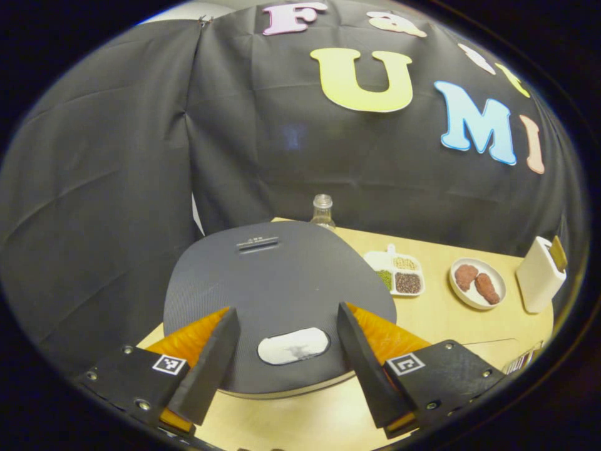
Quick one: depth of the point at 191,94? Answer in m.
The camera is 0.579 meters from the point at 191,94.
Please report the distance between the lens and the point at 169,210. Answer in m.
It's 0.666 meters away.
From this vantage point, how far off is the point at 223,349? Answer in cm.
The point at 223,349 sits about 9.6 centimeters away.
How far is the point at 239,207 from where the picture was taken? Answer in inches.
Roughly 31.1 inches.
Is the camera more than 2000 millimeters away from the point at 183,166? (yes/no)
No
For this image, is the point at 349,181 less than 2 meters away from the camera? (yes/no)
Yes
